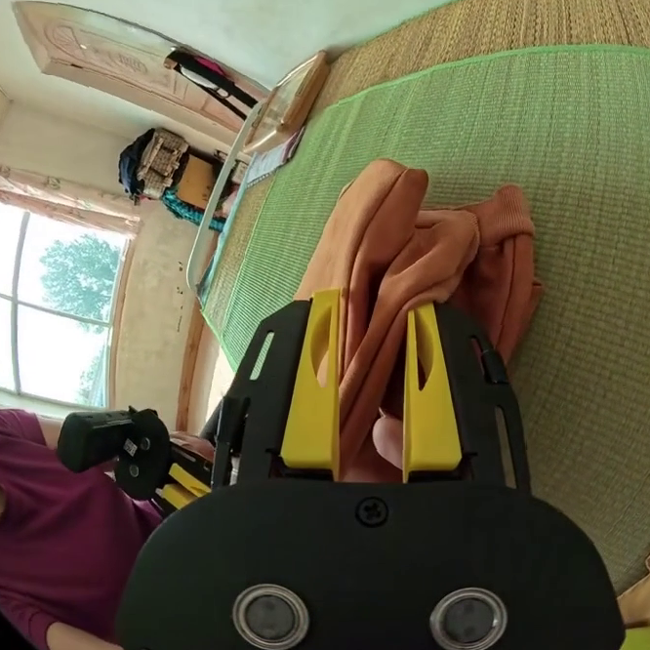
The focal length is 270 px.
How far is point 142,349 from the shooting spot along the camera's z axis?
128.77 inches

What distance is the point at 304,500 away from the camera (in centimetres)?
5.1

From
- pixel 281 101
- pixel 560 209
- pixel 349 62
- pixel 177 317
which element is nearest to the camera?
pixel 560 209

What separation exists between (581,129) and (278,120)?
86.5 centimetres

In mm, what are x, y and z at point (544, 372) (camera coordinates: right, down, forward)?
(203, 50, 201)

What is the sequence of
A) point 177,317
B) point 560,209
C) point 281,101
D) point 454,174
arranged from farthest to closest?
1. point 177,317
2. point 281,101
3. point 454,174
4. point 560,209

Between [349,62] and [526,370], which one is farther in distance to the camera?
[349,62]

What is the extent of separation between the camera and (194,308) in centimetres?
346.9

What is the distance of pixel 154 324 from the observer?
3.277m

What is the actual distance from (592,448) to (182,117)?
2693mm

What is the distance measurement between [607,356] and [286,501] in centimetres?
27.1

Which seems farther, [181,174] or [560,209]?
[181,174]

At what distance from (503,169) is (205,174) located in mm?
2812

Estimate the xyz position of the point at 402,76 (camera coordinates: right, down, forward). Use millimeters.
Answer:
(142, -524, 411)

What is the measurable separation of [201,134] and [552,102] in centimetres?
248.9

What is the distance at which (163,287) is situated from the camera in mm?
3191

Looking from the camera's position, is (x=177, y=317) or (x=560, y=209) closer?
(x=560, y=209)

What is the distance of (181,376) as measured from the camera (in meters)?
3.678

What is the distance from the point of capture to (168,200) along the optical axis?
229.8 centimetres

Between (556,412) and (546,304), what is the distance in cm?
10.5

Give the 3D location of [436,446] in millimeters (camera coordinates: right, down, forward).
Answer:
(28, 32, 63)

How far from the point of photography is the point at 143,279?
3.028m

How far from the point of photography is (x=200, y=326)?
11.706ft
